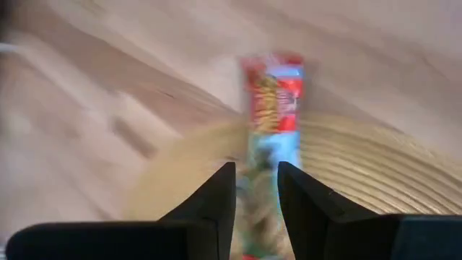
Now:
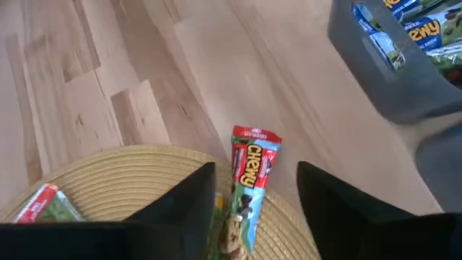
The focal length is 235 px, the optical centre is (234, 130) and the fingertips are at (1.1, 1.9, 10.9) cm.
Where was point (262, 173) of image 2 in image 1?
[283, 113]
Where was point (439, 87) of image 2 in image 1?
out of view
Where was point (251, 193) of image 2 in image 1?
[278, 139]
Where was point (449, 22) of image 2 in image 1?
out of view
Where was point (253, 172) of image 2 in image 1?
[270, 114]
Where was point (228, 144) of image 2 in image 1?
[237, 101]
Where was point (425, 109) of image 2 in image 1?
out of view
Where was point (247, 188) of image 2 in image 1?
[271, 134]
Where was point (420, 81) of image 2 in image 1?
out of view
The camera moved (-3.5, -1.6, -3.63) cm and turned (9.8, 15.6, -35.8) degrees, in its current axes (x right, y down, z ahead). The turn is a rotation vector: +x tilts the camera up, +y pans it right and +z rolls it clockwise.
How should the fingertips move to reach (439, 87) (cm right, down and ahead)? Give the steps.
Same point in image 1: out of view, so can't triangulate
Depth ~ 13.9 cm
Right of the camera ~ 12.3 cm
Down from the camera ~ -2.6 cm
From the fingertips = (right, down, depth) - fingertips = (12.3, -2.6, 13.9) - (1.1, 1.9, 10.9) = (11.2, -4.5, 3.0) cm
If I closed now, would that point be between the fingertips? no
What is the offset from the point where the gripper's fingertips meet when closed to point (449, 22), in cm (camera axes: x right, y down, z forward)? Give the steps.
Same point in image 1: out of view, so can't triangulate
Depth ~ 19.0 cm
Right of the camera ~ 17.6 cm
Down from the camera ~ -8.8 cm
From the fingertips = (right, down, depth) - fingertips = (17.6, -8.8, 19.0) - (1.1, 1.9, 10.9) = (16.5, -10.7, 8.1) cm
If I closed now, would that point be between the fingertips? no
